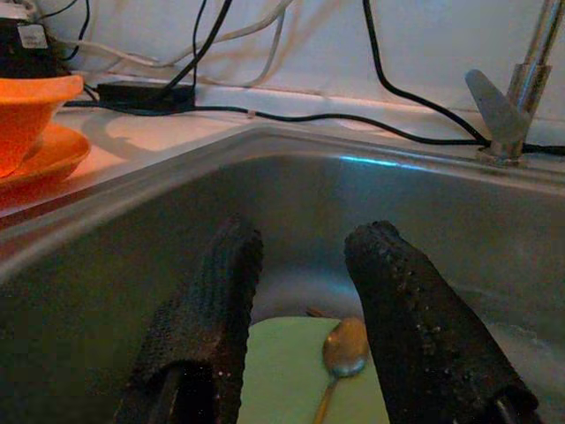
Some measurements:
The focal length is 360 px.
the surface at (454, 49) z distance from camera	0.375 m
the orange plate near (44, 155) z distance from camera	0.261 m
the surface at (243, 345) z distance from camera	0.070 m
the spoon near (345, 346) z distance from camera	0.331 m
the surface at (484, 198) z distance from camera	0.328 m
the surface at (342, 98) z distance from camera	0.449 m
